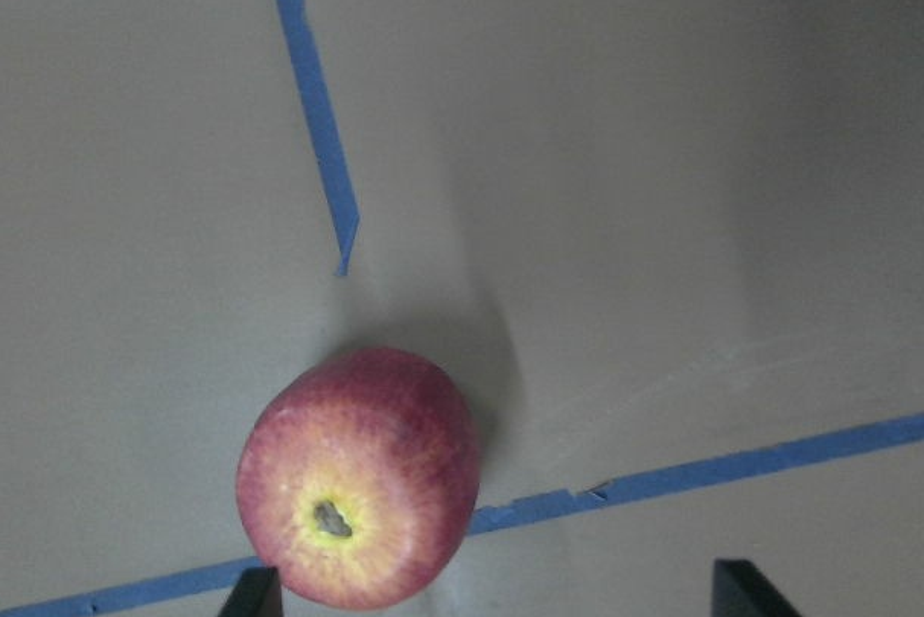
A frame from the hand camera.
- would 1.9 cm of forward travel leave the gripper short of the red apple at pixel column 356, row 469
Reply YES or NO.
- YES
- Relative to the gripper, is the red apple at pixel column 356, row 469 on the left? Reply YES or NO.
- YES
